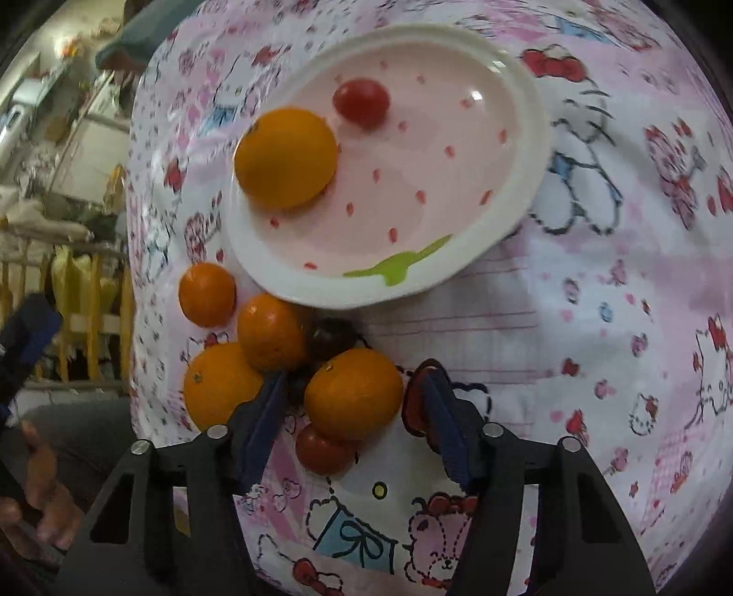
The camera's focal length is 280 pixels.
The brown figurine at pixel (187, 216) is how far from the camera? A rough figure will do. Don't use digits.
No brown figurine visible.
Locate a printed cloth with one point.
(596, 321)
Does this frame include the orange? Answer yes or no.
Yes.
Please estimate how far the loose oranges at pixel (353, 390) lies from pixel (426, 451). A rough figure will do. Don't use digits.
Five centimetres.
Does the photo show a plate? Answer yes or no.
Yes.
